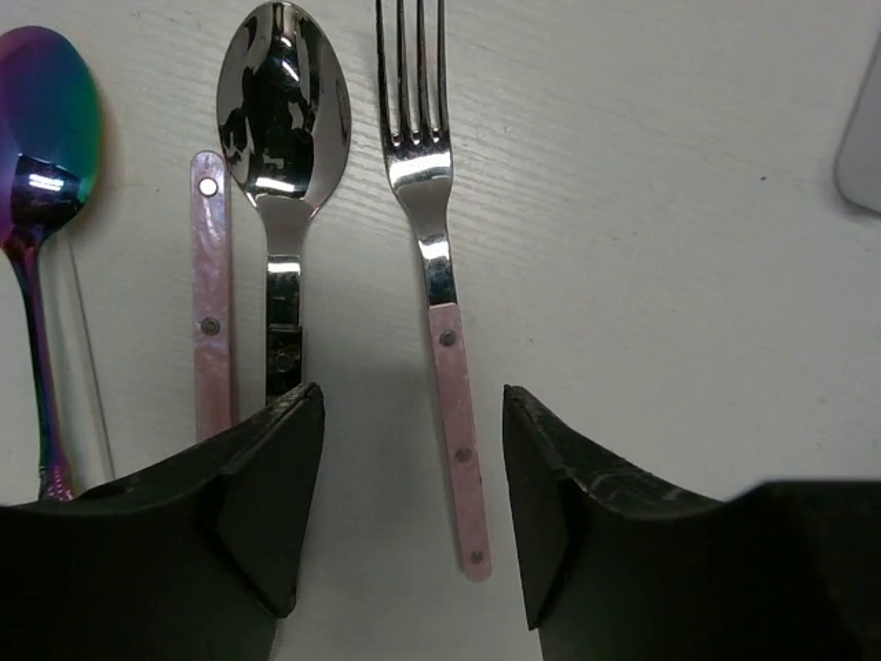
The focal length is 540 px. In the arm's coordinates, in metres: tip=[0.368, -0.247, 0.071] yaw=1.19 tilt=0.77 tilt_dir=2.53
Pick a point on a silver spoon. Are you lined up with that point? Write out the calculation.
Silver spoon: pixel (282, 95)
Going straight down, the gripper lands at: (385, 359)
Error right in the image ~ -0.032 m
Error up in the image ~ 0.085 m
Image right, in the arm's axes = (cos(yaw), sin(yaw)) = (cos(1.19), sin(1.19)) = (0.372, 0.928)
Image up, in the arm's axes = (-sin(yaw), cos(yaw)) = (-0.928, 0.372)
Move = error right * image right + error up * image up = -0.032 * (0.372, 0.928) + 0.085 * (-0.928, 0.372) = (-0.091, 0.002) m
Target = tip + move = (0.368, -0.247) + (-0.091, 0.002) = (0.277, -0.245) m
Distance to move = sqrt((-0.091)**2 + 0.002**2) = 0.091 m
Lined up (within 0.02 m)? 0.091 >= 0.02, so no
